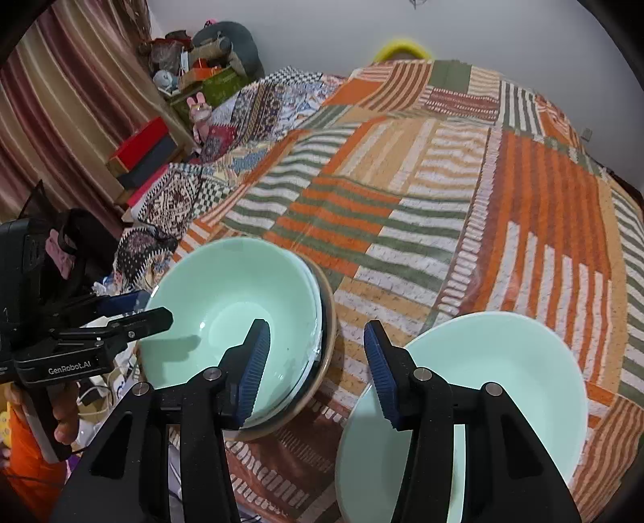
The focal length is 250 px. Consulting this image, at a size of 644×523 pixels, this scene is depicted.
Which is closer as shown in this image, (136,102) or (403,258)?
(403,258)

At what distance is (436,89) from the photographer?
39.2 centimetres

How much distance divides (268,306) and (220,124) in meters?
0.718

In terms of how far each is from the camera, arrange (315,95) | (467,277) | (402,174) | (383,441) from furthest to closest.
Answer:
(315,95) > (402,174) > (467,277) > (383,441)

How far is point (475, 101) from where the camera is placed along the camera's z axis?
0.345 meters

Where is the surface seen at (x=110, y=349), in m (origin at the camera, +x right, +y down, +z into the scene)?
(-0.113, 0.045, 0.098)

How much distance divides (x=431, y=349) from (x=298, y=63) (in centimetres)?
145.7

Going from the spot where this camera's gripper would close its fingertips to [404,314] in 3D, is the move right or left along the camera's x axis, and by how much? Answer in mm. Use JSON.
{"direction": "right", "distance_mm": 60}

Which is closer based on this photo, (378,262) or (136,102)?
(378,262)

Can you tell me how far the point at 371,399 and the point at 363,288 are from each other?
83 mm

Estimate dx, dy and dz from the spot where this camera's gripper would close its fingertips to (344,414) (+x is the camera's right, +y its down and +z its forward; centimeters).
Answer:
(1.7, 5.4, 0.6)

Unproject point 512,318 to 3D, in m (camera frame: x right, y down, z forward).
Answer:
(0.122, 0.031, 0.115)

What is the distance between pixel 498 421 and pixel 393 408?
0.035 meters

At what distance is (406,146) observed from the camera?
9.82 inches

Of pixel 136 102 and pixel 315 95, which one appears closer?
pixel 315 95

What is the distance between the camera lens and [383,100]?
41.9 centimetres

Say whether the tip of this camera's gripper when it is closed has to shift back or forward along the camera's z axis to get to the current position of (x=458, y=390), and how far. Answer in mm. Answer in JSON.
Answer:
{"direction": "back", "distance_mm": 59}

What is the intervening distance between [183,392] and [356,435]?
95 millimetres

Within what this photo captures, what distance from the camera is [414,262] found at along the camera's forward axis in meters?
0.173

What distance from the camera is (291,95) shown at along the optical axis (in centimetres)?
61.3

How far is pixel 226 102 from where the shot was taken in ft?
2.066

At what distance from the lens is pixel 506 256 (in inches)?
5.76

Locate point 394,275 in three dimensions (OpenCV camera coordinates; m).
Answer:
(0.058, 0.005, 0.176)

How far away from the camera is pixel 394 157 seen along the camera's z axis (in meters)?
0.246

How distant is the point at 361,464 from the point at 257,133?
29.87 inches

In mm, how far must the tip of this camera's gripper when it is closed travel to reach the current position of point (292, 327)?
36

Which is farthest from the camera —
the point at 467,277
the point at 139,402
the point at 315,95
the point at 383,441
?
the point at 315,95
